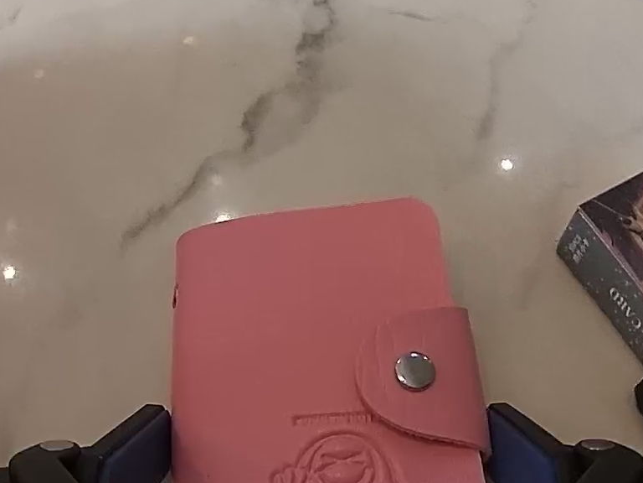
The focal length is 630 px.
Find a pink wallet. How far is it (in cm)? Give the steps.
Pixel: (329, 404)
Opposite edges: (172, 412), (481, 387)
Size in the image = √((481 - 172)² + (412 - 387)²) = 310 px
True size ≈ 7.0 cm
Depth = focal length × true size / size in the image = 630 × 7.0 / 310 = 14.2 cm
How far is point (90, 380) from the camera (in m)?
0.166
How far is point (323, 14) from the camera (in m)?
0.252
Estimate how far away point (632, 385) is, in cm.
17.0
